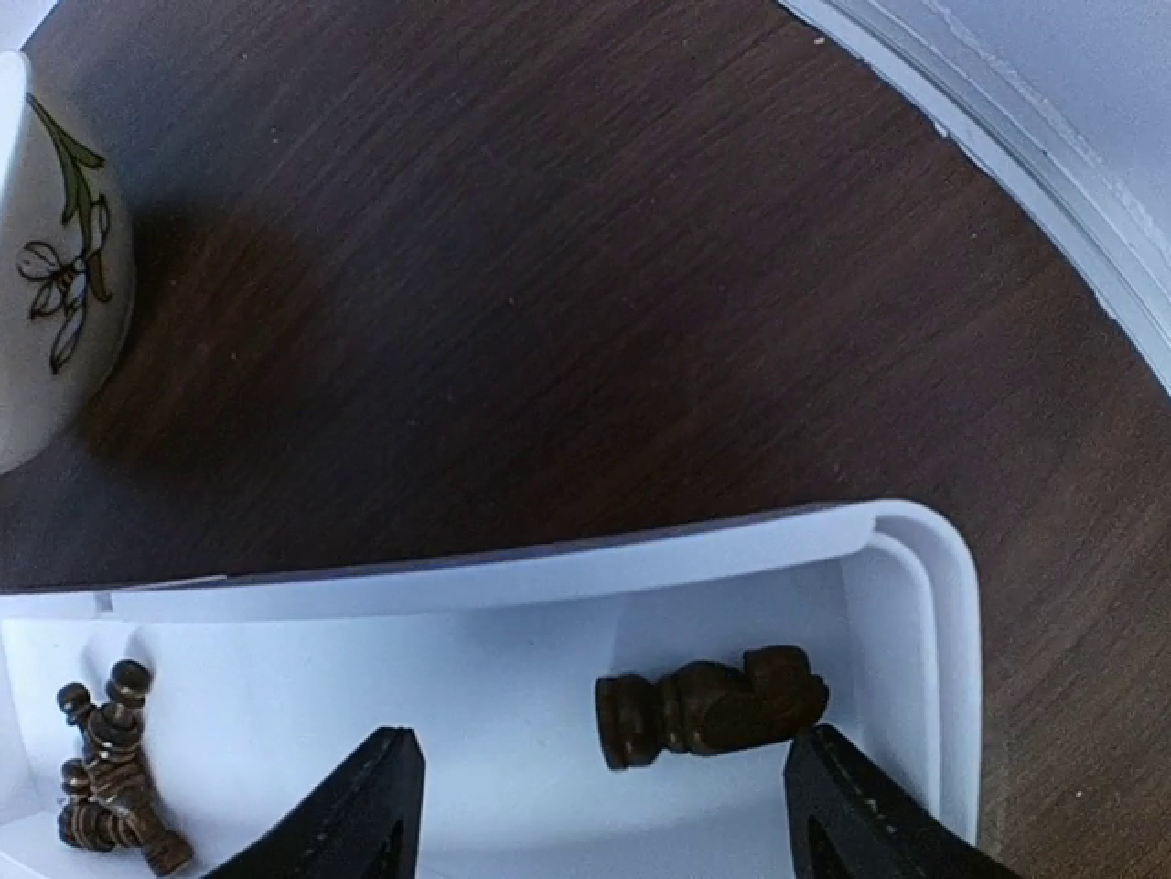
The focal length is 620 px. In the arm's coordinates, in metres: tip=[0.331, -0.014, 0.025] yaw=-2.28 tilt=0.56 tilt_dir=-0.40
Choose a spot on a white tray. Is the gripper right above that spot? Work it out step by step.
White tray: at (482, 654)
Where the gripper would land: (610, 756)
Gap right in the picture ≈ -0.026 m
Gap up in the picture ≈ 0.015 m
Picture right, in the arm's axes = (cos(yaw), sin(yaw)) = (cos(-2.28), sin(-2.28)) = (-0.651, -0.759)
Picture up, in the arm's axes = (-sin(yaw), cos(yaw)) = (0.759, -0.651)
Move = gap right × picture right + gap up × picture up = -0.026 × (-0.651, -0.759) + 0.015 × (0.759, -0.651) = (0.028, 0.010) m
Goal = tip + move = (0.331, -0.014) + (0.028, 0.010) = (0.359, -0.004) m
Length of the move = √(0.028² + 0.010²) = 0.030 m
Lined up (within 0.02 m)? 0.030 ≥ 0.02, so no
